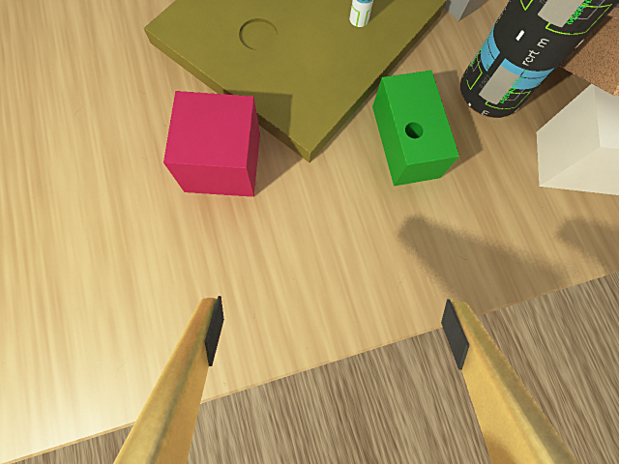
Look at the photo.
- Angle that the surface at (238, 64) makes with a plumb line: 90 degrees
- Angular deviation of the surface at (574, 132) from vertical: 0 degrees
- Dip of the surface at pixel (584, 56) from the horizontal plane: 90 degrees
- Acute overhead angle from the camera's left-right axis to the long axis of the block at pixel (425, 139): 79 degrees
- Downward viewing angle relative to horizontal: 74 degrees
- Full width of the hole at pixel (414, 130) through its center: 1.3 centimetres
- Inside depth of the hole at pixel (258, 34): 0.3 centimetres
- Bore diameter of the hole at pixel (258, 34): 3.1 centimetres
